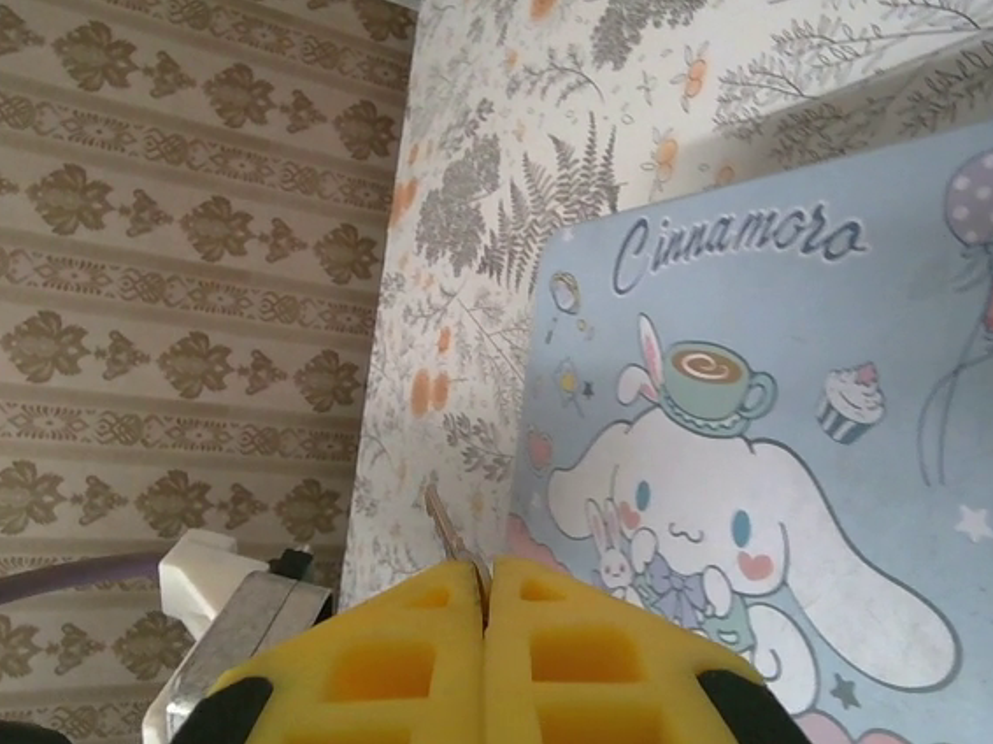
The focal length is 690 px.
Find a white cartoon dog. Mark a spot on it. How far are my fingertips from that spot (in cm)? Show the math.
Where the fingertips would meet: at (482, 593), depth ≈ 9.3 cm
White cartoon dog: at (732, 509), depth ≈ 15.7 cm
Ahead = object depth - fingertip depth = 15.7 - 9.3 = 6.4 cm
Right of the fingertips ≈ 5.8 cm
Down from the fingertips ≈ 0.5 cm
Total distance = sqrt(ahead^2 + right^2 + down^2) = sqrt(6.4^2 + 5.8^2 + 0.5^2) = 8.7 cm
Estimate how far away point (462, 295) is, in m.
0.50
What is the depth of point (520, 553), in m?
0.24
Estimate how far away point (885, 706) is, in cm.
12.1
